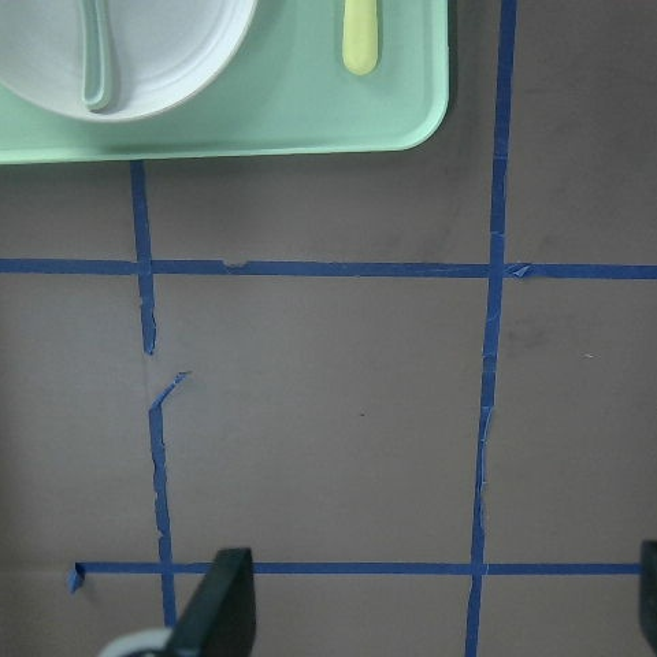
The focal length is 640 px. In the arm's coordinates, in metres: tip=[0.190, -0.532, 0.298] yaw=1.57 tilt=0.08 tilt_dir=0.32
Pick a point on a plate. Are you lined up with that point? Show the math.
Plate: at (162, 56)
Spot straight below the gripper: (404, 337)
Error right in the image ≈ -0.147 m
Error up in the image ≈ 0.187 m
Image right, in the arm's axes = (cos(yaw), sin(yaw)) = (cos(1.57), sin(1.57)) = (0.001, 1.000)
Image up, in the arm's axes = (-sin(yaw), cos(yaw)) = (-1.000, 0.001)
Move = error right * image right + error up * image up = -0.147 * (0.001, 1.000) + 0.187 * (-1.000, 0.001) = (-0.187, -0.147) m
Goal = tip + move = (0.190, -0.532) + (-0.187, -0.147) = (0.003, -0.679) m
Distance to move = sqrt((-0.187)^2 + (-0.147)^2) = 0.238 m
Lined up (within 0.02 m)? 0.238 >= 0.02, so no
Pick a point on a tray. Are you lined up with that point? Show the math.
Tray: at (299, 130)
Spot straight below the gripper: (404, 337)
Error right in the image ≈ -0.065 m
Error up in the image ≈ 0.141 m
Image right, in the arm's axes = (cos(yaw), sin(yaw)) = (cos(1.57), sin(1.57)) = (0.001, 1.000)
Image up, in the arm's axes = (-sin(yaw), cos(yaw)) = (-1.000, 0.001)
Move = error right * image right + error up * image up = -0.065 * (0.001, 1.000) + 0.141 * (-1.000, 0.001) = (-0.141, -0.065) m
Goal = tip + move = (0.190, -0.532) + (-0.141, -0.065) = (0.049, -0.597) m
Distance to move = sqrt((-0.141)^2 + (-0.065)^2) = 0.155 m
Lined up (within 0.02 m)? 0.155 >= 0.02, so no
